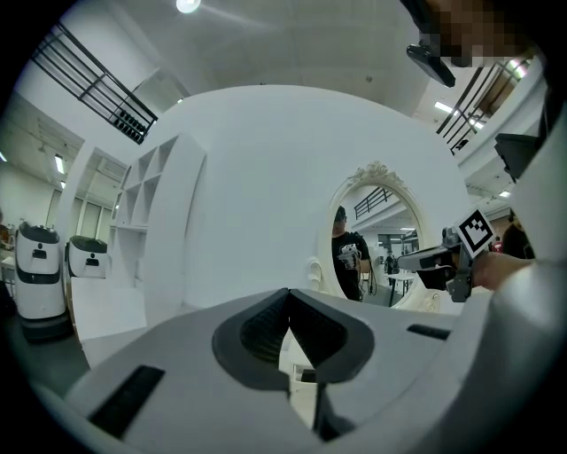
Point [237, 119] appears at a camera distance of 35.3 inches.
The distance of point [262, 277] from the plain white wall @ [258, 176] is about 20.5 inches.
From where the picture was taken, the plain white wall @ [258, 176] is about 27.8 inches away.
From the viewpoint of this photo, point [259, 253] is 23.9 inches away.
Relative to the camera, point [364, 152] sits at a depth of 24.2 inches.
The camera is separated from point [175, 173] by 25.1 inches.
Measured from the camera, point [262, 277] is 22.8 inches away.
